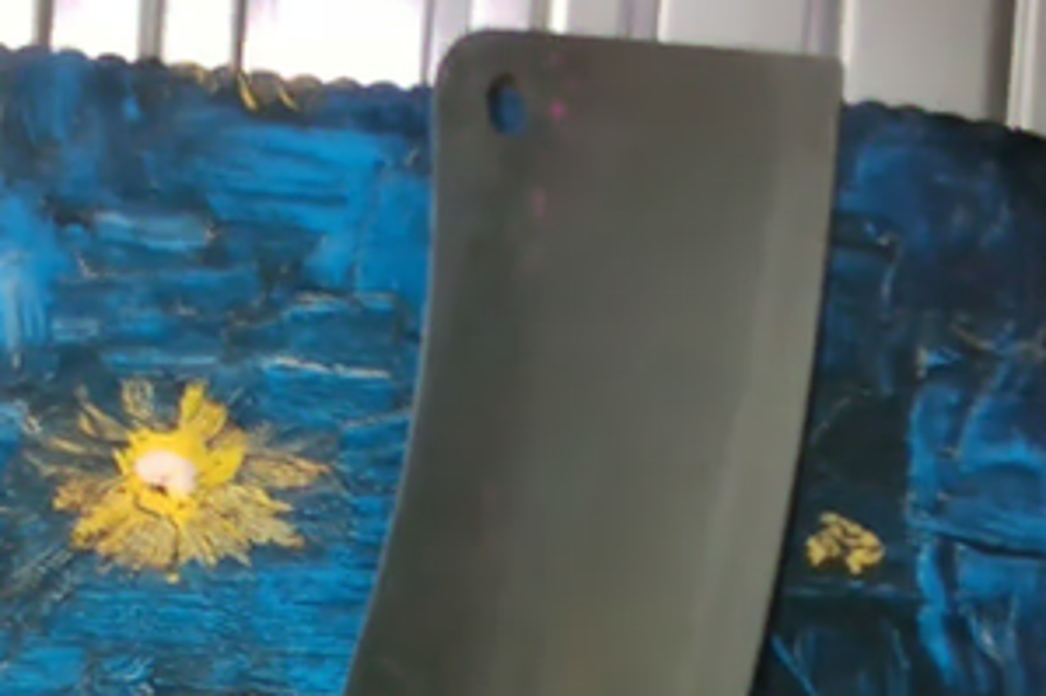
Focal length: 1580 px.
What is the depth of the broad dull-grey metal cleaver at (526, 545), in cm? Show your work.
Real size ≈ 8.1 cm
Edges: (393, 523), (773, 588)
Size in pixels = √((773 − 393)² + (588 − 523)²) = 386 px
Distance = focal length × real size ÷ size in pixels = 1580 × 8.1 ÷ 386 = 33.2 cm
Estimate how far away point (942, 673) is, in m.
0.335
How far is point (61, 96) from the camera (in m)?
0.321
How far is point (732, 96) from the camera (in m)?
0.331
